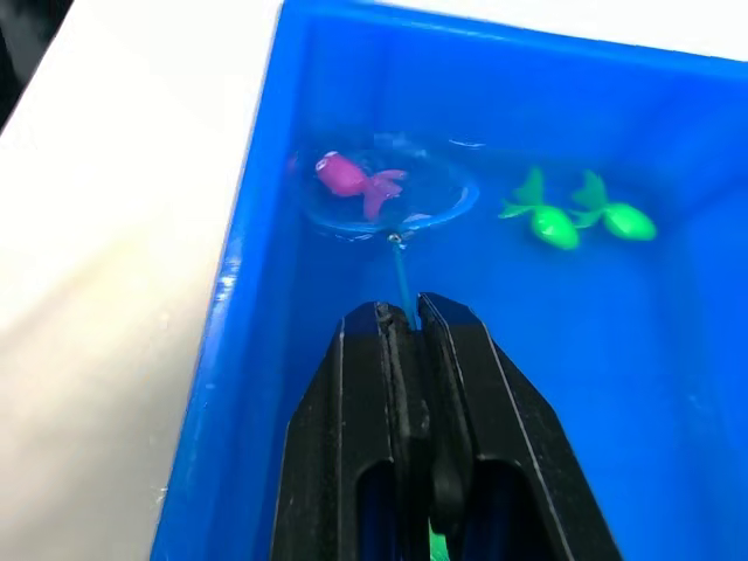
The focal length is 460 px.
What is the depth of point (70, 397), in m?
0.179
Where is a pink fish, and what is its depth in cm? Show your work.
Position in the image: (351, 179)
Edge pixels: (316, 175), (392, 197)
Apparent span = √((392 - 316)² + (197 - 175)²) = 79 px
True span ≈ 3.3 cm
Depth = focal length · true span / apparent span = 460 · 3.3 / 79 = 19.2 cm
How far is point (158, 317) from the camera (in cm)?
19.6
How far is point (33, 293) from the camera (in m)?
0.195
